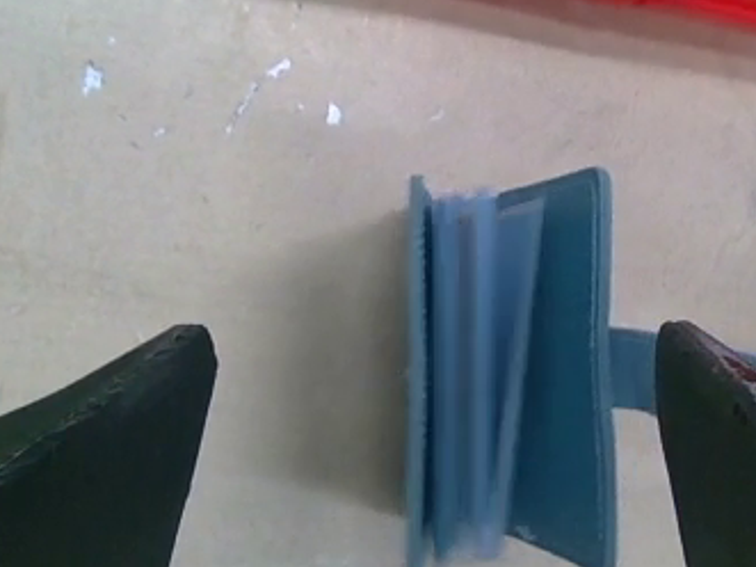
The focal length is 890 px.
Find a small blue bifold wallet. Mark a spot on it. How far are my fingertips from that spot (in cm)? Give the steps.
Where the fingertips would meet: pixel (430, 345), depth ≈ 14.8 cm
Small blue bifold wallet: pixel (521, 369), depth ≈ 23.5 cm
Ahead = object depth - fingertip depth = 23.5 - 14.8 = 8.7 cm
Right of the fingertips ≈ 1.9 cm
Down from the fingertips ≈ 2.1 cm
Straight-line distance = √(ahead² + right² + down²) = √(8.7² + 1.9² + 2.1²) = 9.1 cm
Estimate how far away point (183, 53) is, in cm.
25.8
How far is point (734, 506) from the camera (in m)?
0.105
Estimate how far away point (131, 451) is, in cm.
11.1
